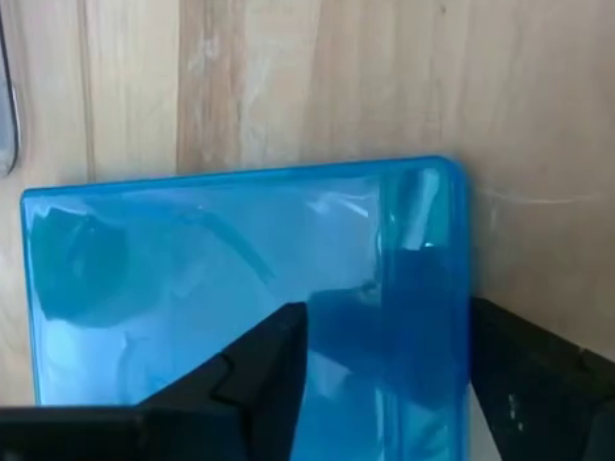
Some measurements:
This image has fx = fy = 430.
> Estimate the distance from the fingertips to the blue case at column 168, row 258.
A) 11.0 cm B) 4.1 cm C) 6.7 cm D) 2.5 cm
C
